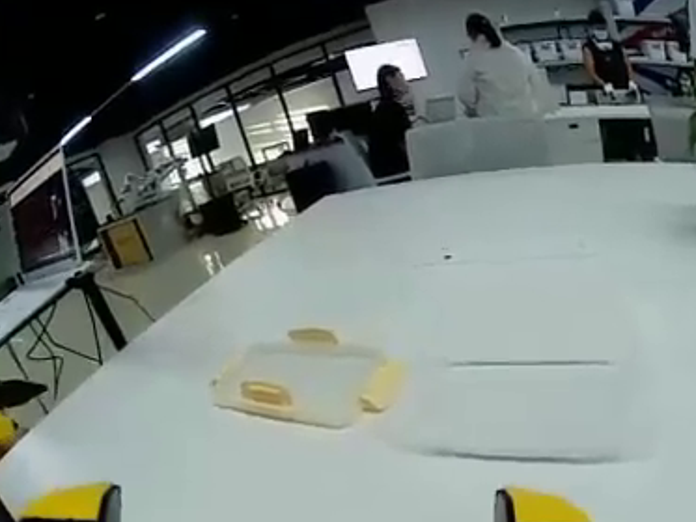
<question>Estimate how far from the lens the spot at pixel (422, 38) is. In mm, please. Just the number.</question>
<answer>4079</answer>
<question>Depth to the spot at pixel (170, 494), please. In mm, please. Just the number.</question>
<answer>265</answer>
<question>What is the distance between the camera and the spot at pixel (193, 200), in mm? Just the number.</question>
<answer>4845</answer>
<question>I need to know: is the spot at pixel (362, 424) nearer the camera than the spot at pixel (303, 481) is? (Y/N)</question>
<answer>N.</answer>
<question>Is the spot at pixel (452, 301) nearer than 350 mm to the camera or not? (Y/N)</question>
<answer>N.</answer>
